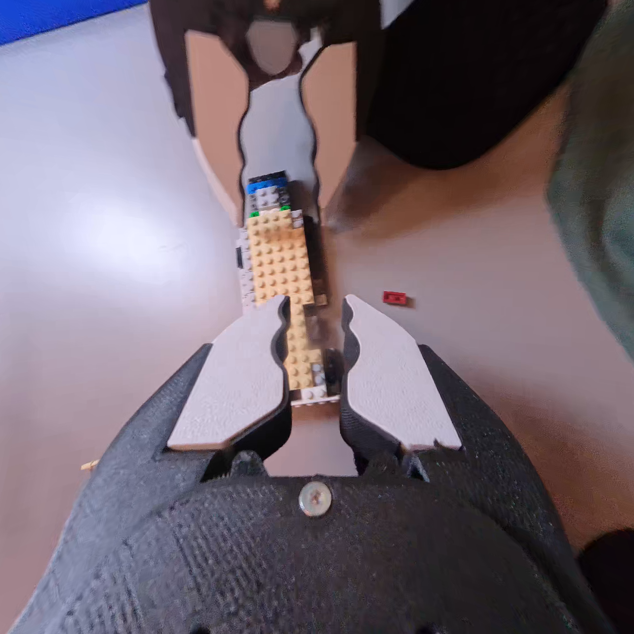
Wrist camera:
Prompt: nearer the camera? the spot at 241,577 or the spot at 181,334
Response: spot at 241,577

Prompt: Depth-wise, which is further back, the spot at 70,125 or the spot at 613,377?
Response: spot at 70,125

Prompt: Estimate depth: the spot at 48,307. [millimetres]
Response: 236

